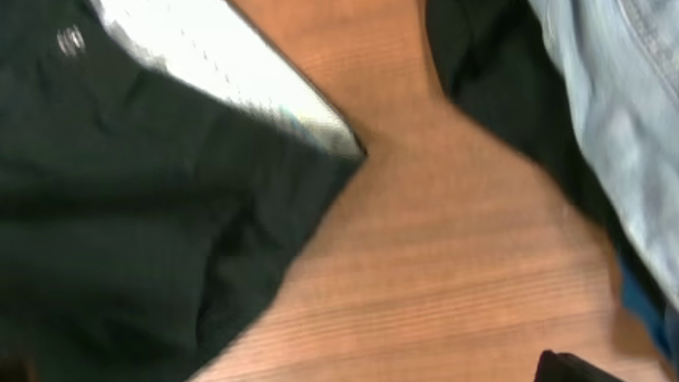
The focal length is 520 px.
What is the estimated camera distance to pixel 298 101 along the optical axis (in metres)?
0.318

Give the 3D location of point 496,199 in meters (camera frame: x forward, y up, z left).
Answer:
(0.319, -0.005, -0.094)

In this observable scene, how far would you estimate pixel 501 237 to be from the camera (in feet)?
1.059

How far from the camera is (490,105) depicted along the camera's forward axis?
29.4 centimetres

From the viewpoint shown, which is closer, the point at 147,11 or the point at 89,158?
the point at 147,11

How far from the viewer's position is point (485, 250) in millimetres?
325

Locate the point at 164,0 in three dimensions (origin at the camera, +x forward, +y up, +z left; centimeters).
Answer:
(31.5, 12.0, 11.0)

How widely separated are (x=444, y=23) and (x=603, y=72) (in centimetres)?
8.5

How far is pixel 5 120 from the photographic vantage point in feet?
1.120

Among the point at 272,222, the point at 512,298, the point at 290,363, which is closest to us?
the point at 272,222

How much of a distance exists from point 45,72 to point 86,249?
12.4cm

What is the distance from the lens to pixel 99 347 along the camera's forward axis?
35.4 centimetres

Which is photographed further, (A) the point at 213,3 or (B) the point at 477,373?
(B) the point at 477,373

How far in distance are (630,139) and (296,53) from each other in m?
0.186

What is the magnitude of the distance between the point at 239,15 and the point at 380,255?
17.4cm

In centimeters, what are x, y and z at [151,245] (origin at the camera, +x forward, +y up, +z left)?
(33.3, -3.6, 12.4)

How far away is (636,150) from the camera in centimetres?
26.4

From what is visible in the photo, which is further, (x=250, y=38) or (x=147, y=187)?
(x=147, y=187)

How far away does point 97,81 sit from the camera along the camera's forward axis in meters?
0.329

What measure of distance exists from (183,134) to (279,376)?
0.177 metres

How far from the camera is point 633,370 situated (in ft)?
1.084

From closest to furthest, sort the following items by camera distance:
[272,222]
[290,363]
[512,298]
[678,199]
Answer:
[678,199]
[272,222]
[512,298]
[290,363]
